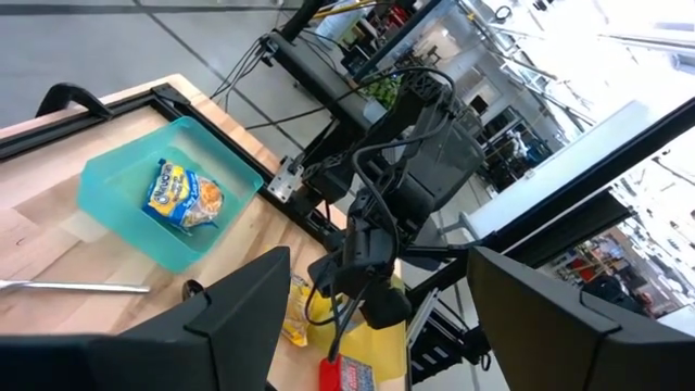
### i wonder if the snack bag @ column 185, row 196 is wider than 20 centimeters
no

